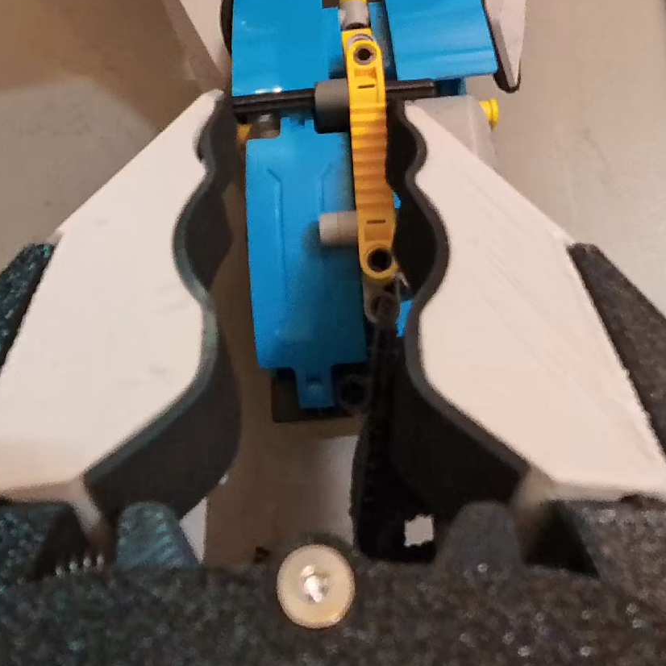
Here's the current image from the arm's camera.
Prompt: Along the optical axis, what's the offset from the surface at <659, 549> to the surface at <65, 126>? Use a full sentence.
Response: Relative to the camera, the surface at <65, 126> is deeper than the surface at <659, 549> by 14.1 cm.

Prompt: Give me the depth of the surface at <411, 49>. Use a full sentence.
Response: The camera is separated from the surface at <411, 49> by 14.7 cm.

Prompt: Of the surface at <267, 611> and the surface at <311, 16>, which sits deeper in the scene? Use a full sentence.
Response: Between the surface at <267, 611> and the surface at <311, 16>, the greater distance from the camera belongs to the surface at <311, 16>.

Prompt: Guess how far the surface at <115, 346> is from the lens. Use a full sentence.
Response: In camera coordinates, the surface at <115, 346> has a depth of 7.9 cm.

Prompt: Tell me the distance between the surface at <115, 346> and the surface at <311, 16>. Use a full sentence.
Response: The surface at <115, 346> and the surface at <311, 16> sit about 11.3 cm from each other.

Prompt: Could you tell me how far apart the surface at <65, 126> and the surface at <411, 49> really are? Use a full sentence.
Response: The distance from the surface at <65, 126> to the surface at <411, 49> is 12.4 cm.

